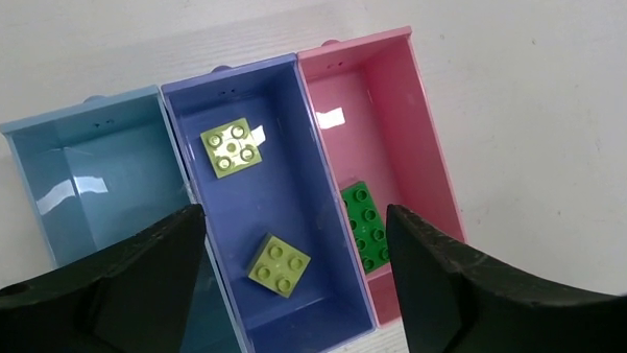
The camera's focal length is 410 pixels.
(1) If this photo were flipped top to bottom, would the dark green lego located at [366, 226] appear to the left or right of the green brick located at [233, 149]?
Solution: Right.
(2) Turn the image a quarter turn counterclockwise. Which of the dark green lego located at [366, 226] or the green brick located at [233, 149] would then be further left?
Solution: The green brick.
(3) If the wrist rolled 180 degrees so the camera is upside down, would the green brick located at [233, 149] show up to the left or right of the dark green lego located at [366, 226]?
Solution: Right.
